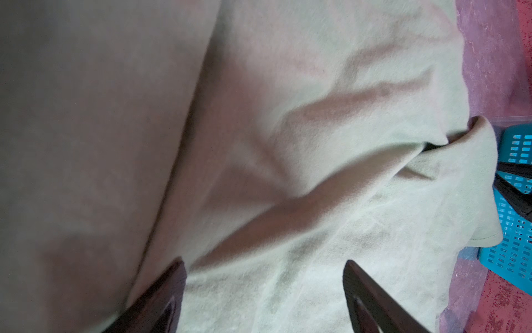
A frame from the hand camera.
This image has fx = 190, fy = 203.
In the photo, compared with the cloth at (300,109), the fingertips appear lower.
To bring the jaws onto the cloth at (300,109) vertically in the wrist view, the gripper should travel 6 centimetres up.
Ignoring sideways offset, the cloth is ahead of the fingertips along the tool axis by 6 centimetres.
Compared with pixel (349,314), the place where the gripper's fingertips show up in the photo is higher.
